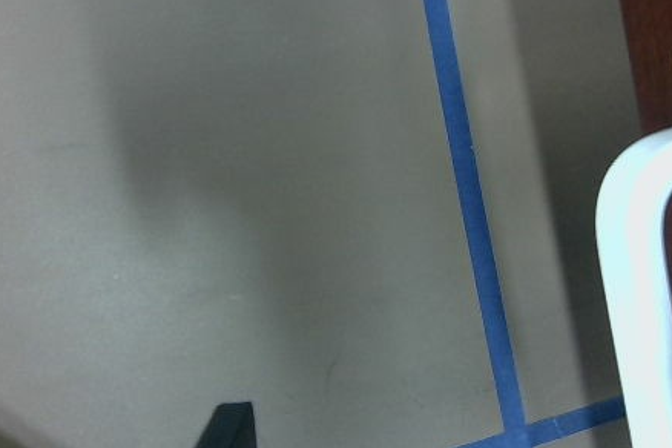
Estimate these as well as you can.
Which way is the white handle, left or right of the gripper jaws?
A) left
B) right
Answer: B
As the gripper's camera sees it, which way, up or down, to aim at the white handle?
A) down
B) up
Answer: B
